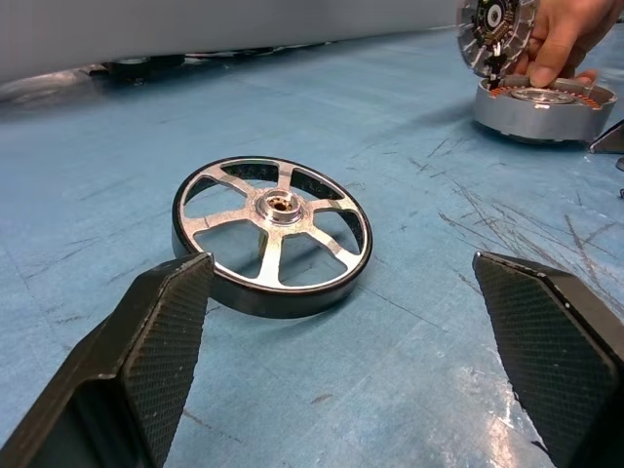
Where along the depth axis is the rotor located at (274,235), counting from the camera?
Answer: It's about 15.1 centimeters away.
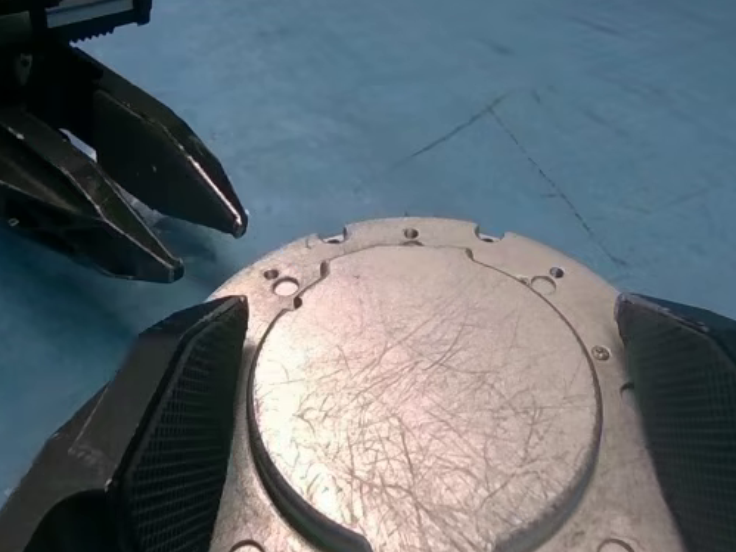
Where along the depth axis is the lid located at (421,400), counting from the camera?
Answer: It's about 9.3 centimeters away.
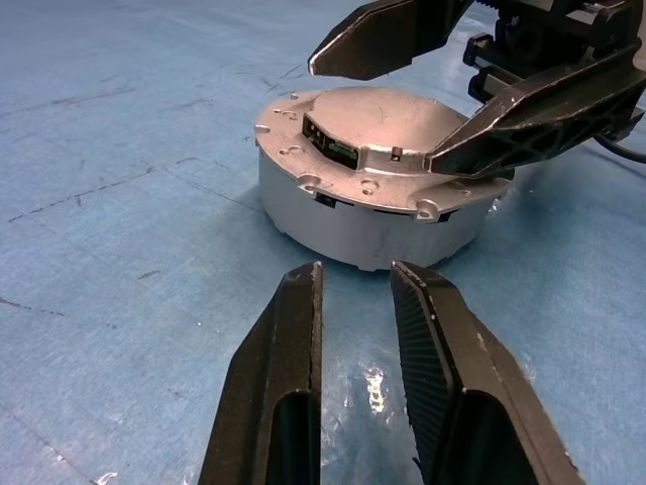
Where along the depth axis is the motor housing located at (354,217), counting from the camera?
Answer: It's about 12.7 centimeters away.
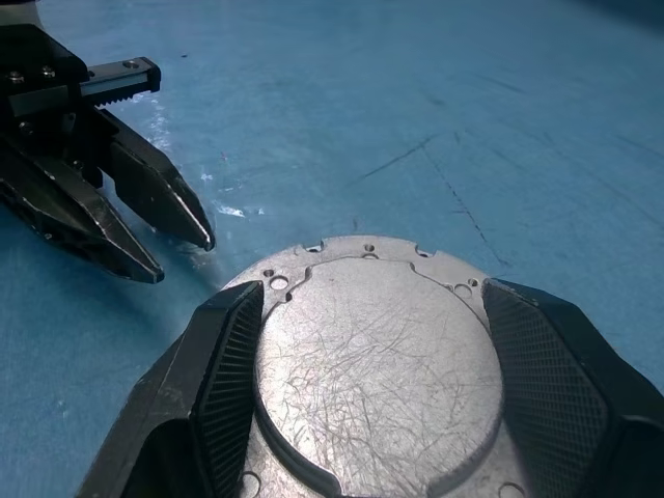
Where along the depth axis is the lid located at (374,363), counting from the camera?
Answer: It's about 9.1 centimeters away.
